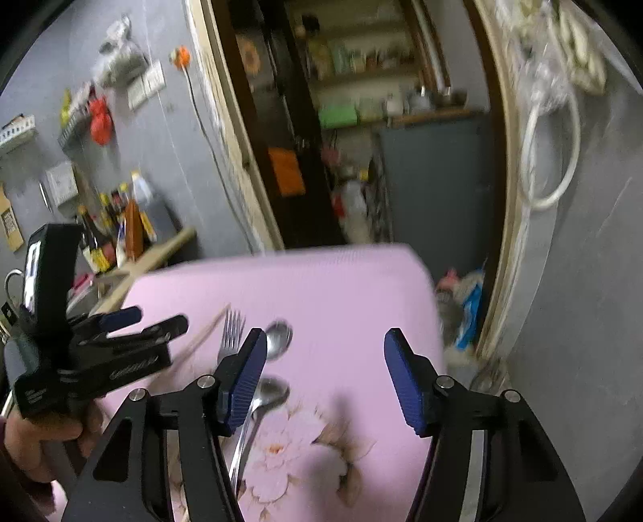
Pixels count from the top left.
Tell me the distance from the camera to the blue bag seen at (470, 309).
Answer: I'd say 85.5 centimetres.
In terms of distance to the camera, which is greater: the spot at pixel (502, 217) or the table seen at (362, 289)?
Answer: The spot at pixel (502, 217), by depth.
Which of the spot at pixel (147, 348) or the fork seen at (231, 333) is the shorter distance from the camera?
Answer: The spot at pixel (147, 348).
